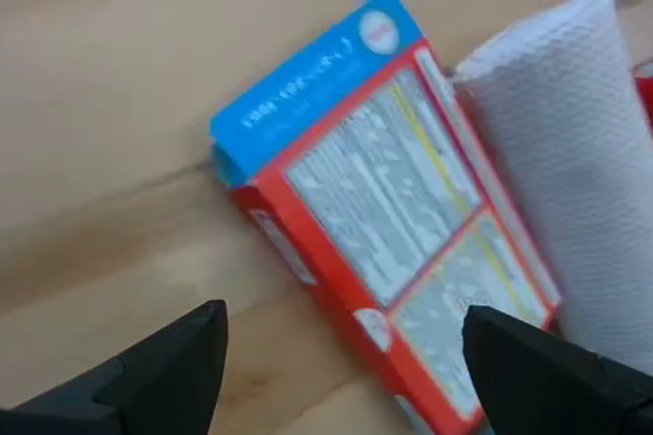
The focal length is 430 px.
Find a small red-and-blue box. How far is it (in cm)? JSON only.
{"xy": [390, 254], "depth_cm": 13.3}
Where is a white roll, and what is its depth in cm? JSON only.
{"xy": [582, 174], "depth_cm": 14.2}
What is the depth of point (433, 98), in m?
0.137
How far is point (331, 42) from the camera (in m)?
0.122
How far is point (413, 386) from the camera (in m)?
0.140
